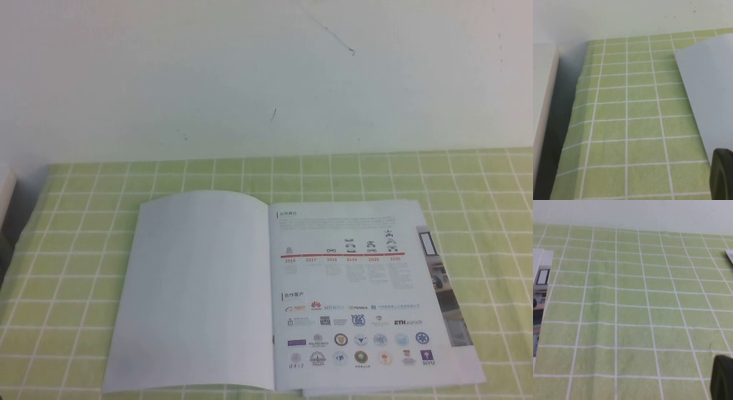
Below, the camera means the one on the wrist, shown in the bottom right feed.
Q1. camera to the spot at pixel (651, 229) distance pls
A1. 57.4 centimeters

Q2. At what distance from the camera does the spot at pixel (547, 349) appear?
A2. 29.5 centimeters

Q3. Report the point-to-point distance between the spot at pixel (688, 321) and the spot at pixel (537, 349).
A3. 20.5 centimeters

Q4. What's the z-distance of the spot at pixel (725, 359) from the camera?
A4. 10.8 centimeters

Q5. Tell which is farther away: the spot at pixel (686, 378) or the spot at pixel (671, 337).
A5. The spot at pixel (671, 337)

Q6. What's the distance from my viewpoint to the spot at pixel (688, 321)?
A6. 36.4 centimeters

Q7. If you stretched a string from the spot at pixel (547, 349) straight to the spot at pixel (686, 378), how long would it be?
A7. 16.4 centimeters

